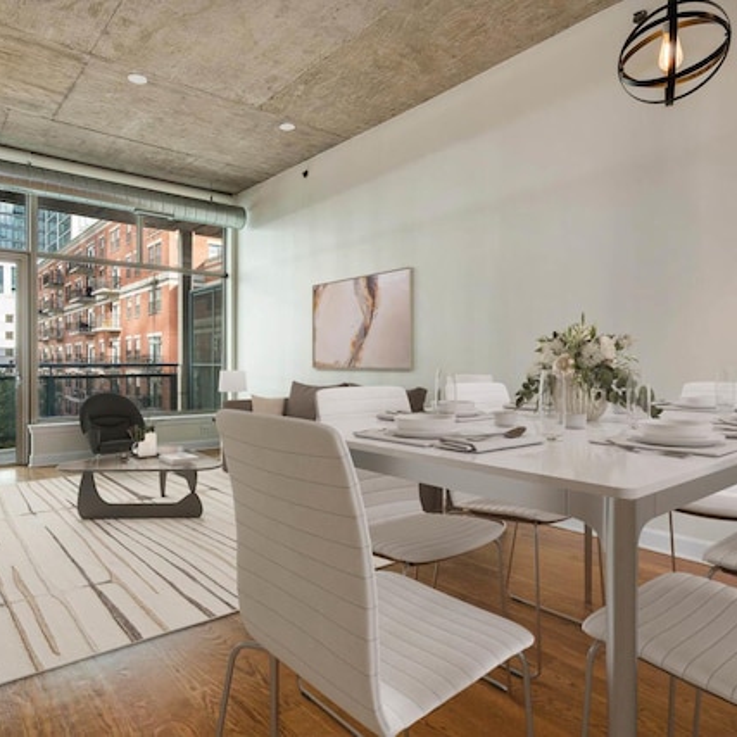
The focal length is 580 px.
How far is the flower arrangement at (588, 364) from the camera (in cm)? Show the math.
Opposite edges: (518, 387), (638, 387)
Actual size ≈ 37.5 cm
Apparent size = 638 - 518 = 120 px
Distance from the camera = focal length * actual size / apparent size = 580 * 37.5 / 120 = 181.2 cm
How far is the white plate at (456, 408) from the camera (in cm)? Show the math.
Opposite edges: (435, 408), (477, 408)
Actual size ≈ 14.0 cm
Apparent size = 477 - 435 = 42 px
Distance from the camera = focal length * actual size / apparent size = 580 * 14.0 / 42 = 193.3 cm
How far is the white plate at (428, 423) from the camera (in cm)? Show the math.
Opposite edges: (393, 425), (456, 425)
Actual size ≈ 15.7 cm
Apparent size = 456 - 393 = 63 px
Distance from the camera = focal length * actual size / apparent size = 580 * 15.7 / 63 = 144.5 cm
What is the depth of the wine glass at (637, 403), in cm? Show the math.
Opposite edges: (631, 373), (631, 426)
Actual size ≈ 16.8 cm
Apparent size = 426 - 373 = 53 px
Distance from the camera = focal length * actual size / apparent size = 580 * 16.8 / 53 = 183.8 cm
